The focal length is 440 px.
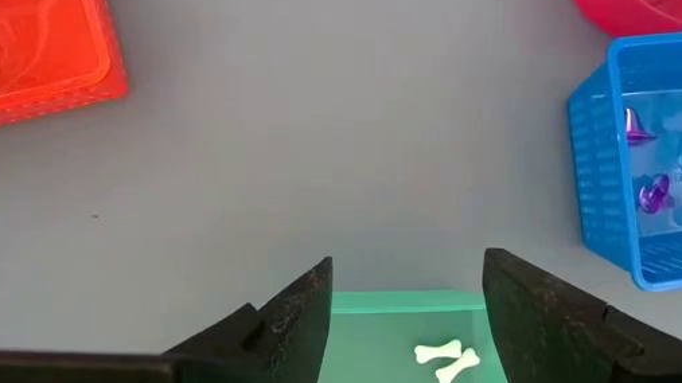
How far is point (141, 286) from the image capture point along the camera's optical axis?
0.23 meters

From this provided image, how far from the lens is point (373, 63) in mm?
238

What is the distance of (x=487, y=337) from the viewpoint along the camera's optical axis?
0.774ft

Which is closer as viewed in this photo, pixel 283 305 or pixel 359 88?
pixel 283 305

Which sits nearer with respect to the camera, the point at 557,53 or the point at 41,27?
the point at 41,27

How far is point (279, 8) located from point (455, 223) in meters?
0.15

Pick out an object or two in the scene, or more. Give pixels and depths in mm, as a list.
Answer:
- red basket (58, 28): 225 mm
- teal basket (394, 309): 209 mm

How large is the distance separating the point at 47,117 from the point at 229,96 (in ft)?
0.30

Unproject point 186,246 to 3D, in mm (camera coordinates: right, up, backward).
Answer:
(-80, -29, -229)

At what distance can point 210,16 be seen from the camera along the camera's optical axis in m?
0.23

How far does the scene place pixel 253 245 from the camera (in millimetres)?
232

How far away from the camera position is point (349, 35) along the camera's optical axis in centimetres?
23.8

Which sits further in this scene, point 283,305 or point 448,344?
point 448,344

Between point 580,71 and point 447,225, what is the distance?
119 millimetres

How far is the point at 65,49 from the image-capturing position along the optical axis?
0.23 metres

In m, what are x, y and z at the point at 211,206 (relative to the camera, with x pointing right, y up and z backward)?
(-0.067, -0.008, -0.231)

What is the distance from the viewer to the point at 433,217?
238 millimetres

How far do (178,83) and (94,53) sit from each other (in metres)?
0.04
